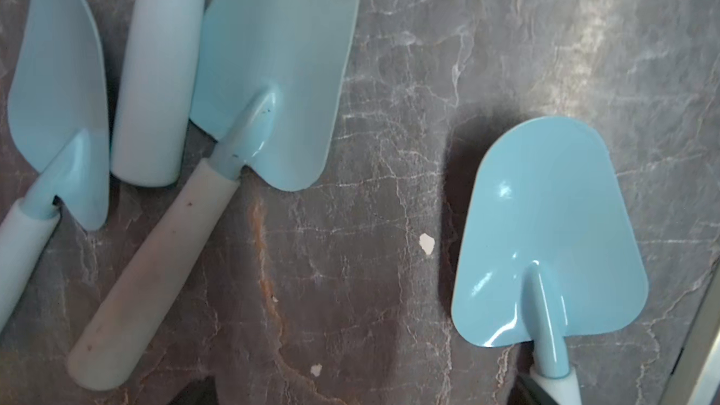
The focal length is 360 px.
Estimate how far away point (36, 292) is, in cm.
18.7
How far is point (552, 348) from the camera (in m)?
0.146
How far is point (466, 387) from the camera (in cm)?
16.7
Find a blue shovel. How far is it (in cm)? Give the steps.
Position in the image: (552, 278)
Endpoints: (509, 344), (605, 145)
Size in the image = sqrt((605 - 509)^2 + (344 - 145)^2) = 221 px
True size: about 8.4 cm
Depth = focal length * true size / size in the image = 360 * 8.4 / 221 = 13.7 cm
